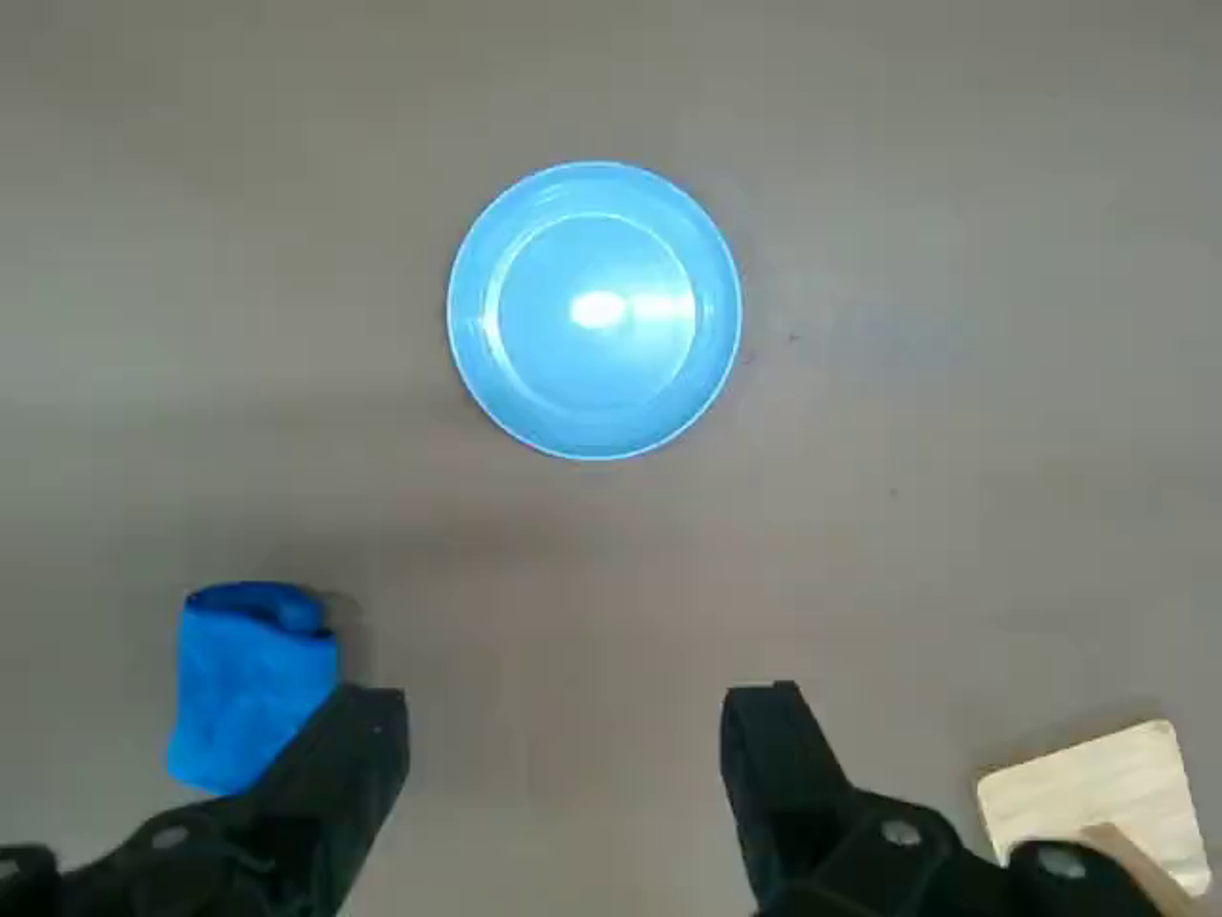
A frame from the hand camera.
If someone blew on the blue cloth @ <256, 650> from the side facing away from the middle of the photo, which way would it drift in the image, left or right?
Right
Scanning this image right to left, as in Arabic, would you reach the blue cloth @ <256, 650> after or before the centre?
After
